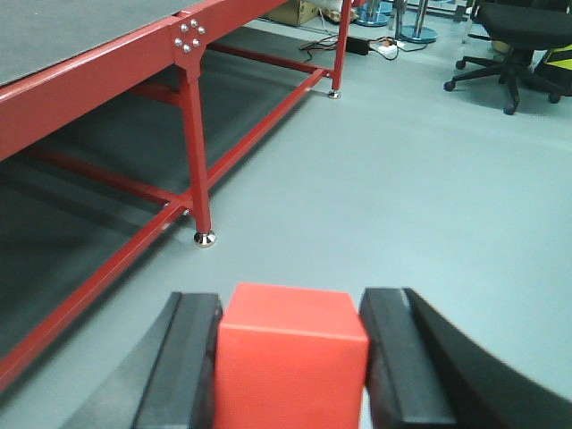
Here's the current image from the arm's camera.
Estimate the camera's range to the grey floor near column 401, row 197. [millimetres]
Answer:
1849 millimetres
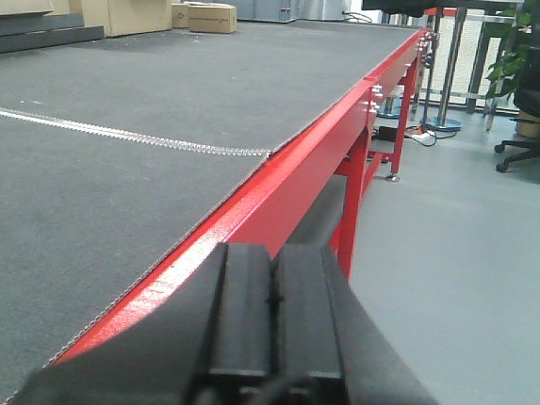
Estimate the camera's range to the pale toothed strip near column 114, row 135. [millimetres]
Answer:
662 millimetres
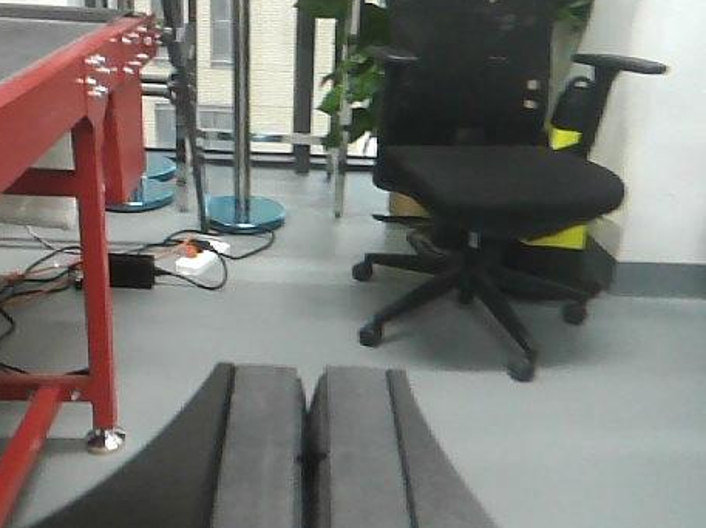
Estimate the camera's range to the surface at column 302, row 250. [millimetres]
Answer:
2569 millimetres
